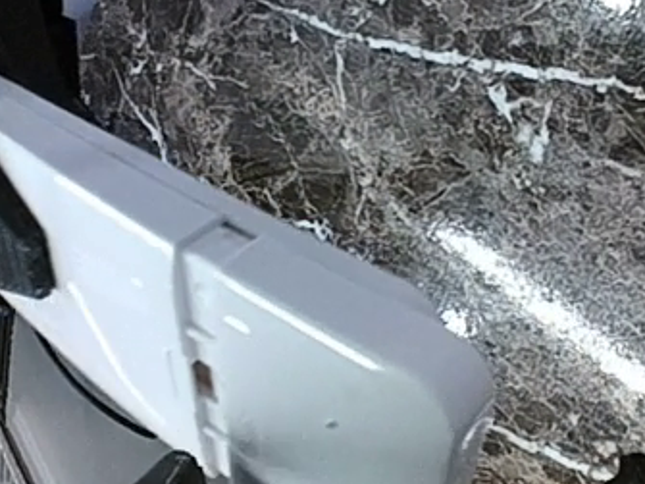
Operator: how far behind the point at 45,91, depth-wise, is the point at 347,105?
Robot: It's 22.3 centimetres farther away.
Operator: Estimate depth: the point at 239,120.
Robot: Estimated at 43.3 centimetres.
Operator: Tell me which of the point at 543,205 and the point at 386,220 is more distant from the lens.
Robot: The point at 386,220, by depth.
